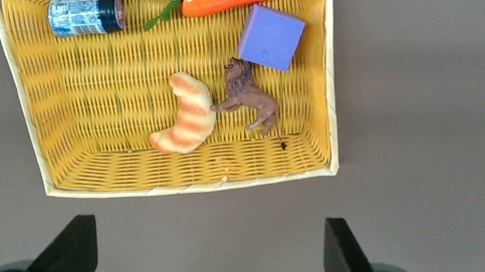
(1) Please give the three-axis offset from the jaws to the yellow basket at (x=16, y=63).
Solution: Left by 25.4 cm, up by 5.0 cm and forward by 30.8 cm
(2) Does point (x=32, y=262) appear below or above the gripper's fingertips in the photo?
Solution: Below
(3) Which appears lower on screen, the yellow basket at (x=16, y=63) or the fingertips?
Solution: The fingertips
